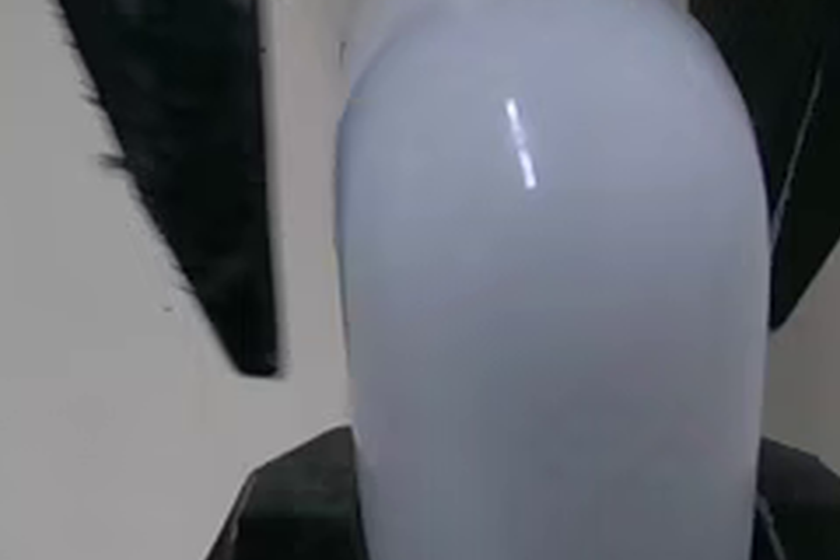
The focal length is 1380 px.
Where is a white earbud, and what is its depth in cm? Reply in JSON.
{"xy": [551, 183], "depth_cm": 6.2}
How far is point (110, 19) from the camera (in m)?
0.069
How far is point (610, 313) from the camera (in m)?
0.062
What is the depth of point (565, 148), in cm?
6.2
